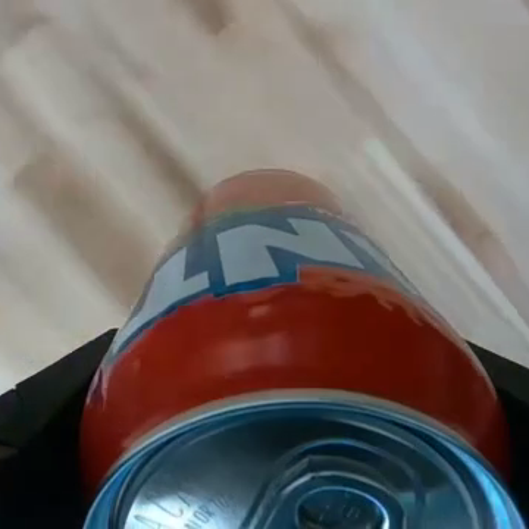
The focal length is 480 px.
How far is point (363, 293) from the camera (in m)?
0.062
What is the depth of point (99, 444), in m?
0.063
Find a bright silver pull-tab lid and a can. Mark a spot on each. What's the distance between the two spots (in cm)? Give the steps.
Bright silver pull-tab lid: at (281, 463), depth ≈ 6.0 cm
Can: at (291, 406), depth ≈ 5.3 cm
Gap in the image plane ≈ 0.9 cm
Depth gap = 6.0 − 5.3 = 0.7 cm
Total distance = √(gap in the image plane² + depth gap²) = √(0.9² + 0.7²) = 1.1 cm
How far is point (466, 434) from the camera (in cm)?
5.9
